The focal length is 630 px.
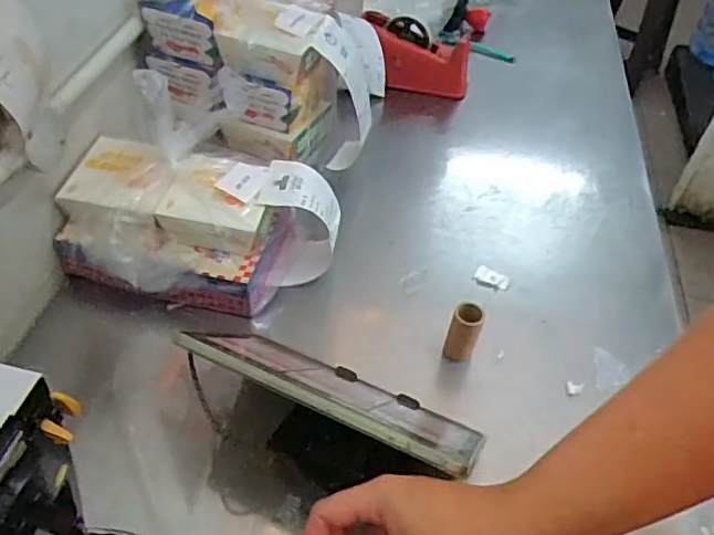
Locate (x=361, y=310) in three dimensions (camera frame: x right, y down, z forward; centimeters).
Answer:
(0.6, 4.8, 70.7)

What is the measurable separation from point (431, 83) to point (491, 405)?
59.3cm

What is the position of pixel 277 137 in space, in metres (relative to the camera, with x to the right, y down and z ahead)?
(-0.097, -0.160, 0.779)

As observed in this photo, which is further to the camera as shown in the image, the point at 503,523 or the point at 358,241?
the point at 358,241

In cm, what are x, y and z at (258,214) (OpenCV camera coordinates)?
(-10.5, -5.6, 67.0)

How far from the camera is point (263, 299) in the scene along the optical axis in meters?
0.686

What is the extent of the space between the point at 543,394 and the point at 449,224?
26.5cm

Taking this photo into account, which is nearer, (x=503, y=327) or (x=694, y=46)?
(x=503, y=327)

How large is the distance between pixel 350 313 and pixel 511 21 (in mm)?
819

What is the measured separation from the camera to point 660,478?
1.240 feet

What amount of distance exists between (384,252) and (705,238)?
1.630 metres

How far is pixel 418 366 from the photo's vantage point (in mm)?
665

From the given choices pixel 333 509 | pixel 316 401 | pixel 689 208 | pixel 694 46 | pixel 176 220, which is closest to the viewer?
pixel 333 509

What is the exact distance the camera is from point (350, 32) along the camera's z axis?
946 millimetres

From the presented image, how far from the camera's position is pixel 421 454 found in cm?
44.8

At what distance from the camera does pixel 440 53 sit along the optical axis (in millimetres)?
1022

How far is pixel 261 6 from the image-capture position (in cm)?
76.4

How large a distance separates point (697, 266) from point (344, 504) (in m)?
1.790

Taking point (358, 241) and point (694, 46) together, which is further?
point (694, 46)

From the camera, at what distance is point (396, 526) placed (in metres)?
0.410

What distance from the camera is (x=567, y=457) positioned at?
39.2cm

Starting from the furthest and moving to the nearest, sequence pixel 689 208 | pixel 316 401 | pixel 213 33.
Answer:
pixel 689 208, pixel 213 33, pixel 316 401

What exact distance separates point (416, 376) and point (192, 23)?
0.469 m
